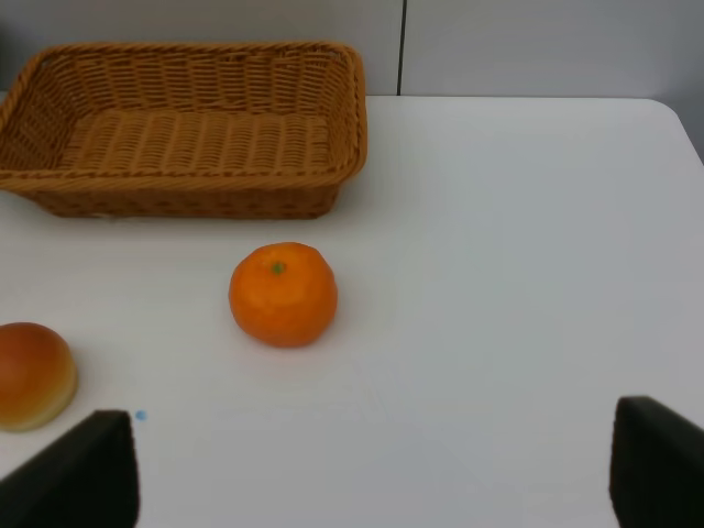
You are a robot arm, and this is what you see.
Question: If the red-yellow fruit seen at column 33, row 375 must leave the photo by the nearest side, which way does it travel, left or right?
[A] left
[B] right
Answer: A

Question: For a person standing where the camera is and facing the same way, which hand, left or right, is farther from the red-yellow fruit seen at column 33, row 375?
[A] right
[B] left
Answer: A

